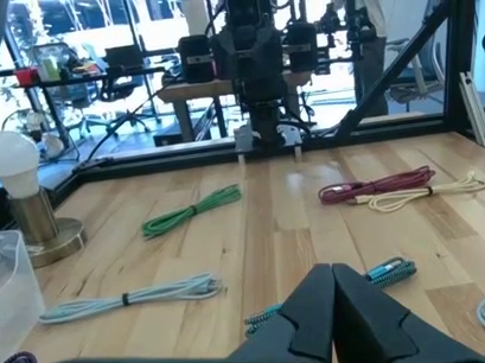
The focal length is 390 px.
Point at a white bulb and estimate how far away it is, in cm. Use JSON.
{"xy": [8, 154], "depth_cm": 42.8}
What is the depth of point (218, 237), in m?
0.475
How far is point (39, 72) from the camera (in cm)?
361.5
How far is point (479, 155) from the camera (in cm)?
61.2
